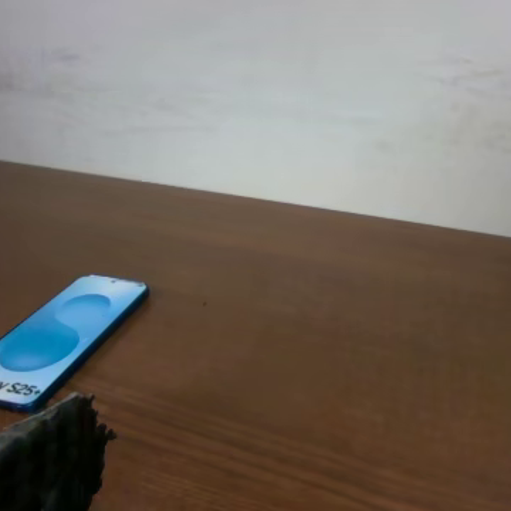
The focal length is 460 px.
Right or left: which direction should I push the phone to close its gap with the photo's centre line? right
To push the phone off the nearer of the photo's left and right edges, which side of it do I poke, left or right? right
